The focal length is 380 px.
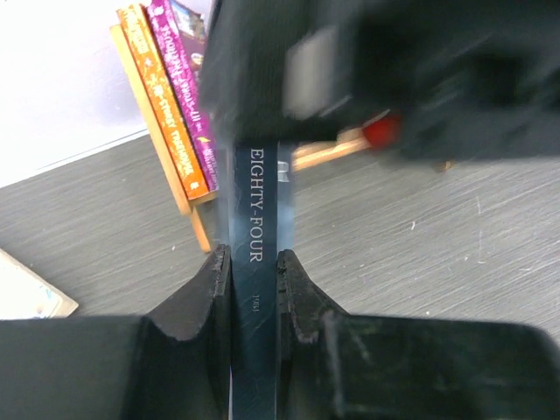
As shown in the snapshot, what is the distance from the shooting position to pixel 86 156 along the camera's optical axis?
58.6 centimetres

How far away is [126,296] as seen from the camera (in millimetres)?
474

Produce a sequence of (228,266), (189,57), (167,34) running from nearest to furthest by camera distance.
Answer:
(228,266) < (167,34) < (189,57)

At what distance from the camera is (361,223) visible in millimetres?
506

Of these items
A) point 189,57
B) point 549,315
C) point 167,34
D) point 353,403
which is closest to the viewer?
point 353,403

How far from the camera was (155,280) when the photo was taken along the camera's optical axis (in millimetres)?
483

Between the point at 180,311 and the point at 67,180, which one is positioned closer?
the point at 180,311

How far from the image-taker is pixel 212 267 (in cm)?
11.9

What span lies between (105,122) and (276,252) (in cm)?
55.5

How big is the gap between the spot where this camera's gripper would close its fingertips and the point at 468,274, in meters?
0.40

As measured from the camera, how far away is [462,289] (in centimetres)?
45.9

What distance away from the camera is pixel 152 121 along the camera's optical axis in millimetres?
373

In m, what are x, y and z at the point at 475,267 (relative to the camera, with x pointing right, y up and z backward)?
(0.237, -0.070, -0.470)

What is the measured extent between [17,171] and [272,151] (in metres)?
0.61

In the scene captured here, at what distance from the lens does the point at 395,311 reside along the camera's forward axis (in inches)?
17.71

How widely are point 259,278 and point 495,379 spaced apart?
0.09m

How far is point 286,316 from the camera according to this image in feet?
0.28

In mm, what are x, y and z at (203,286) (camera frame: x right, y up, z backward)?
(-21, -21, -100)

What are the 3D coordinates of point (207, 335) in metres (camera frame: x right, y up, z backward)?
(-0.014, -0.025, -0.073)

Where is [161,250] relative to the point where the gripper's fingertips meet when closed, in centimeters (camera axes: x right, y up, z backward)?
(-15.0, -3.6, -35.3)

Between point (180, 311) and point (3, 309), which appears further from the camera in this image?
point (3, 309)

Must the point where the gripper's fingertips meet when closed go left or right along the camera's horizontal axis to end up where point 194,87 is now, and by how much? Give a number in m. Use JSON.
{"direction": "left", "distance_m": 0.075}

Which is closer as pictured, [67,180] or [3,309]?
[3,309]

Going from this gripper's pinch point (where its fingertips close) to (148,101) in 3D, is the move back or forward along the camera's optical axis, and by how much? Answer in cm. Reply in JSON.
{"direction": "forward", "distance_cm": 22.0}

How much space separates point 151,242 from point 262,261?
0.42 metres

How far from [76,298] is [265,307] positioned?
449mm
